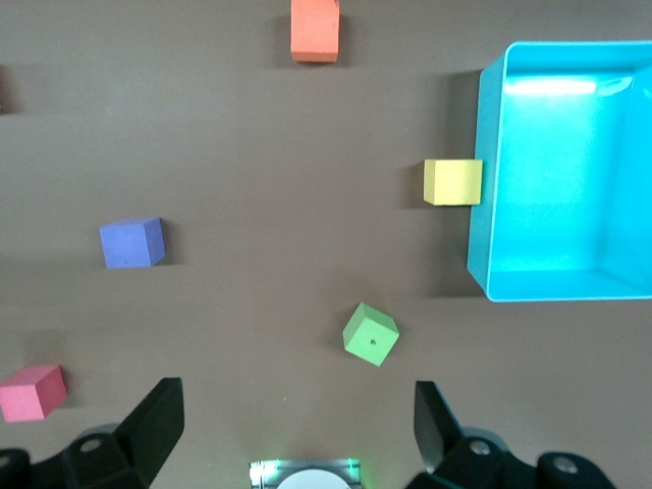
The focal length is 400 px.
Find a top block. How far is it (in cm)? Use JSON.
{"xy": [316, 17], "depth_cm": 48.3}
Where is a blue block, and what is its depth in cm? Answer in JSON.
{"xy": [132, 241], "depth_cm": 54.4}
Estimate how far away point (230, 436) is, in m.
0.693
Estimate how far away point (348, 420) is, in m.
0.689
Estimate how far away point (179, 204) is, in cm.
59.2
